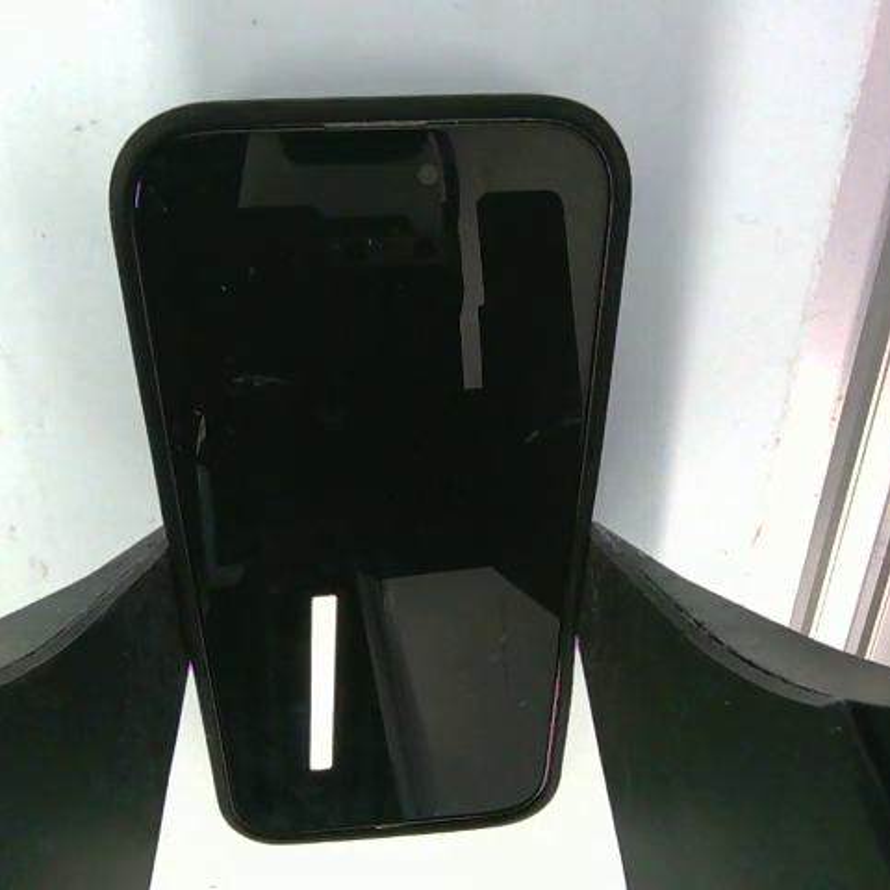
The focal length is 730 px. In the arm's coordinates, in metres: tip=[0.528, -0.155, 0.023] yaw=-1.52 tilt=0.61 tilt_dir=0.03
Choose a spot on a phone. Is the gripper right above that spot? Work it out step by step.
Phone: at (369, 282)
Spot straight below the gripper: (386, 532)
Offset right in the image ~ -0.002 m
Offset up in the image ~ 0.051 m
Image right, in the arm's axes = (cos(yaw), sin(yaw)) = (cos(-1.52), sin(-1.52)) = (0.051, -0.999)
Image up, in the arm's axes = (-sin(yaw), cos(yaw)) = (0.999, 0.051)
Move = offset right * image right + offset up * image up = -0.002 * (0.051, -0.999) + 0.051 * (0.999, 0.051) = (0.051, 0.005) m
Target = tip + move = (0.528, -0.155) + (0.051, 0.005) = (0.579, -0.150) m
Length of the move = sqrt(0.051**2 + 0.005**2) = 0.051 m
Lined up (within 0.02 m)? 0.051 >= 0.02, so no
